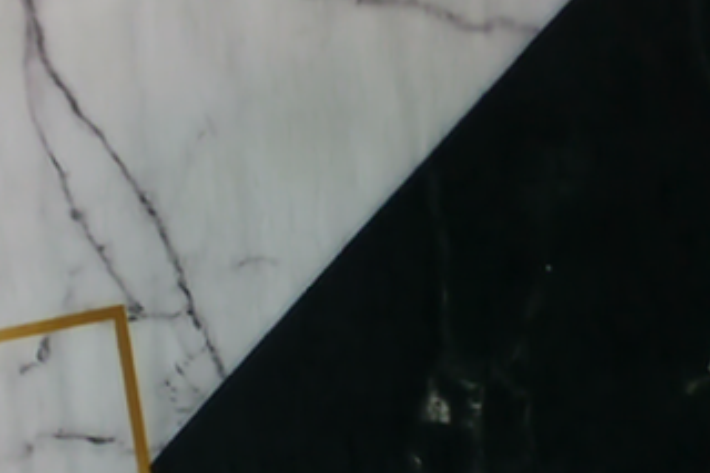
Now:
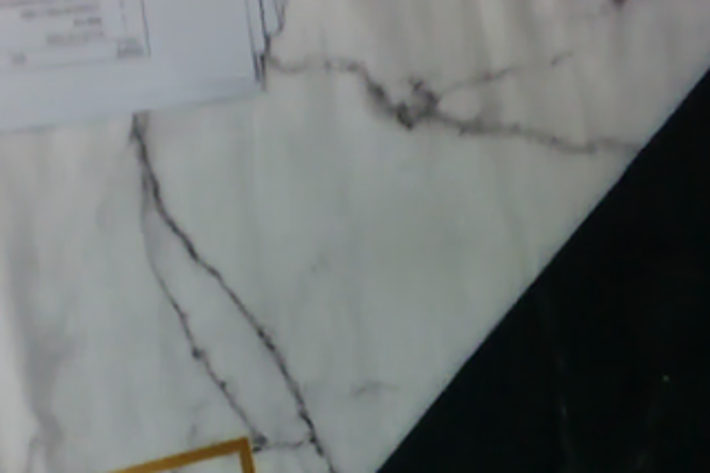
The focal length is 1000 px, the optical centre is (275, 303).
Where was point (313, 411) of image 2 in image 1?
[192, 282]
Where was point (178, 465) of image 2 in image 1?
[51, 329]
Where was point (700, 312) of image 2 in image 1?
[588, 202]
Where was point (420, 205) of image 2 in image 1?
[312, 74]
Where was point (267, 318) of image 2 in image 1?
[150, 182]
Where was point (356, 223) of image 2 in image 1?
[245, 89]
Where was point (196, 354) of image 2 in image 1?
[74, 215]
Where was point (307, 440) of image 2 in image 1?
[184, 312]
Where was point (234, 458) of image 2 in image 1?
[109, 326]
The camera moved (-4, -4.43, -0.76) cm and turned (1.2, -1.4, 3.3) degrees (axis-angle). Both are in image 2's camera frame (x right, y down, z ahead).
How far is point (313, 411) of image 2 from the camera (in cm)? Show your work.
Same point in image 1: (192, 282)
Lens distortion: small
With the camera's turn undone = (192, 282) rotated by (-1.2, 1.4, -3.3) degrees = (216, 307)
Shift in y = 307 - 411 = -104 px
Pixels from centre = 307 - 303 = 4 px
Depth = (focal length * move down - pixels from centre * move ahead) / shift = (1000 * (-4.43) - 4 * (-0.76)) / (-104) = (-4430 - (-3.04)) / (-104) = -4426.96 / (-104) = 42.6 cm
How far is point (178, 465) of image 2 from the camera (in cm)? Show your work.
Same point in image 1: (51, 329)
Lens distortion: small
With the camera's turn undone = (51, 329) rotated by (-1.2, 1.4, -3.3) degrees = (79, 362)
Shift in y = 362 - 465 = -103 px
Pixels from centre = 362 - 303 = 59 px
Depth = (focal length * move down - pixels from centre * move ahead) / shift = (1000 * (-4.43) - 59 * (-0.76)) / (-103) = (-4430 - (-44.84)) / (-103) = -4385.16 / (-103) = 42.6 cm
